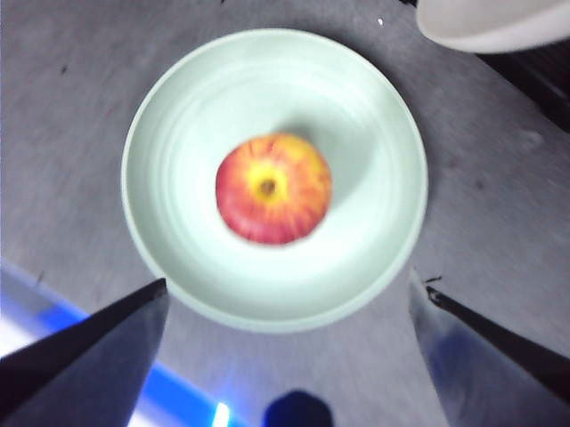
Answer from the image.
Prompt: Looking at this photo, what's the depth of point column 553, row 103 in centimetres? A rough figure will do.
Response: 26 cm

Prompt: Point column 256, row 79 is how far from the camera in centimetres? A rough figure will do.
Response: 28 cm

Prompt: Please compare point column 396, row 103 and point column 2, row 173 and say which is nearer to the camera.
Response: Point column 396, row 103

